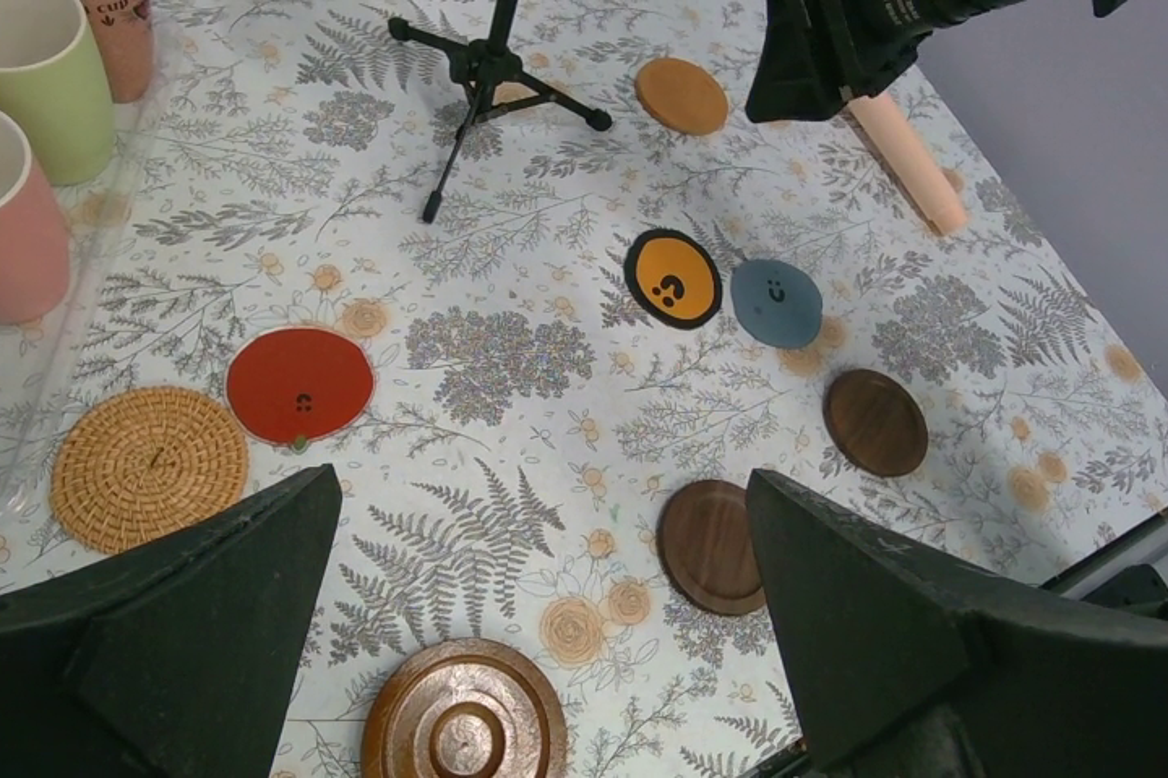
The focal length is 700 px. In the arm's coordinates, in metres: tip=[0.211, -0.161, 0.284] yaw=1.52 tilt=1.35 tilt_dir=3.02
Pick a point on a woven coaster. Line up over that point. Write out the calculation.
Woven coaster: at (153, 462)
Spot straight below the gripper: (409, 643)
Gap right in the picture ≈ -0.150 m
Gap up in the picture ≈ 0.090 m
Picture right, in the arm's axes = (cos(yaw), sin(yaw)) = (cos(1.52), sin(1.52)) = (0.051, 0.999)
Picture up, in the arm's axes = (-sin(yaw), cos(yaw)) = (-0.999, 0.051)
Move = gap right × picture right + gap up × picture up = -0.150 × (0.051, 0.999) + 0.090 × (-0.999, 0.051) = (-0.098, -0.145) m
New position = tip + move = (0.211, -0.161) + (-0.098, -0.145) = (0.113, -0.306) m
Distance to move = √((-0.098)² + (-0.145)²) = 0.175 m
Lined up to begin with (within 0.02 m)? 0.175 ≥ 0.02, so no
